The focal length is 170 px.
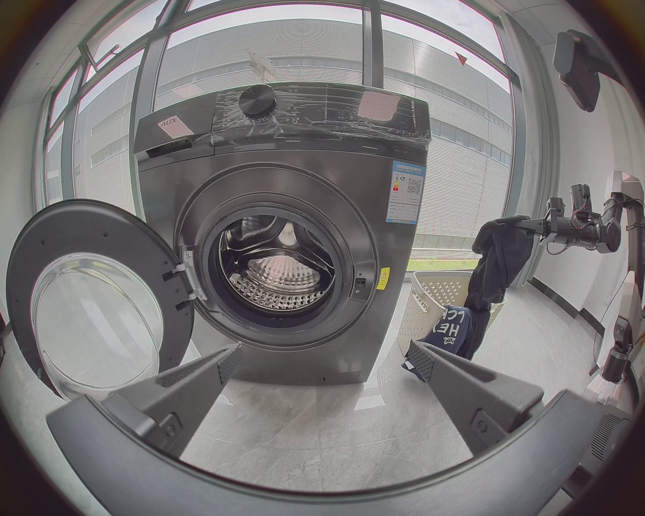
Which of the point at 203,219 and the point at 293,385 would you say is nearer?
the point at 203,219

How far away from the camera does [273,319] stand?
45.4cm

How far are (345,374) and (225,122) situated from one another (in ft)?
2.33

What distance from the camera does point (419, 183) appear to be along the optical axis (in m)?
0.28

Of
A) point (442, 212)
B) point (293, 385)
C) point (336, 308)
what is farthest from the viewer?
point (442, 212)

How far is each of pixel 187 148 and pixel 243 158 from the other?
115 mm

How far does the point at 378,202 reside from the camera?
11.31 inches

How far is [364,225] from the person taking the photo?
0.31 meters

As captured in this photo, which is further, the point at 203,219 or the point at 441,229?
the point at 441,229

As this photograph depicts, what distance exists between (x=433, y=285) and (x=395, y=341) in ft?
1.03

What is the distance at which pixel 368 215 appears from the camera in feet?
0.98

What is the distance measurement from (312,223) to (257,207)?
101 millimetres

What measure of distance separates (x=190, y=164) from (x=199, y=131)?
6.0 cm

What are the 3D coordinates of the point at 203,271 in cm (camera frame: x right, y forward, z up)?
(-26.4, 33.9, -3.1)

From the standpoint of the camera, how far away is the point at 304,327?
0.41m

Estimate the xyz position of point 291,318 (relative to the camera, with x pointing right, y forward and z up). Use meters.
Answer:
(-0.086, 0.459, -0.166)

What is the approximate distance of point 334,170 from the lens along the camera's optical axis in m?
0.26

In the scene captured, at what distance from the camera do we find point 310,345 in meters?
0.44

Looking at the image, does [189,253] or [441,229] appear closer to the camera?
[189,253]

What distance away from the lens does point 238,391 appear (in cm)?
49.2

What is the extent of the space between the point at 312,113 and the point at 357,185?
136 millimetres

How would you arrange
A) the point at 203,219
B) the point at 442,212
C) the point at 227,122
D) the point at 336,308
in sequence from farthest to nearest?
the point at 442,212 → the point at 336,308 → the point at 203,219 → the point at 227,122

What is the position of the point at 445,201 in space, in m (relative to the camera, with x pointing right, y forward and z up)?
(0.895, 1.078, 0.407)
